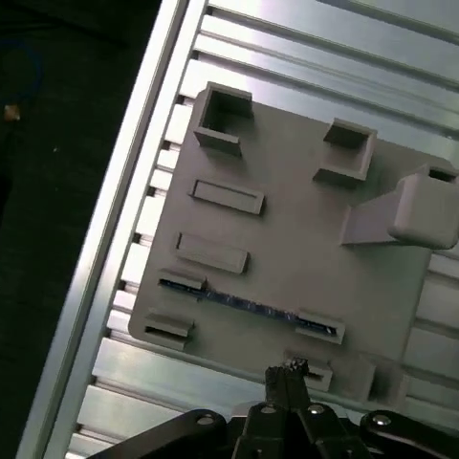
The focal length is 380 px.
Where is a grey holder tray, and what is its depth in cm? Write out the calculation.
Location: (301, 227)
Edge pixels: (163, 209), (421, 286)
Size in pixels = sqrt((421 - 163)**2 + (286 - 209)**2) = 269 px
Real size ~ 21.5 cm
Distance from the camera = focal length * real size / size in pixels = 380 * 21.5 / 269 = 30.4 cm
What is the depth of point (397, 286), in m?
0.304
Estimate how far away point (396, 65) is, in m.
0.318
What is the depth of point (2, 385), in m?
1.108
